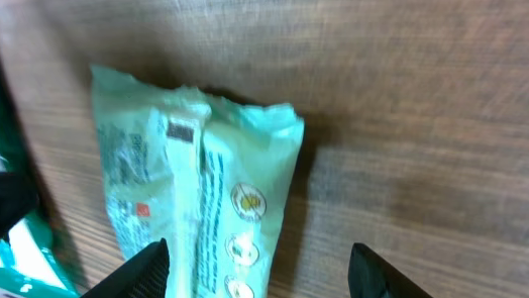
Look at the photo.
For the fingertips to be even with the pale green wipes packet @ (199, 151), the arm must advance 2.1 centimetres.
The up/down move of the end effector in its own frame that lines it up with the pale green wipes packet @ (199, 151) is 2.4 centimetres up.
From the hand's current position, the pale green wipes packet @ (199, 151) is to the left.
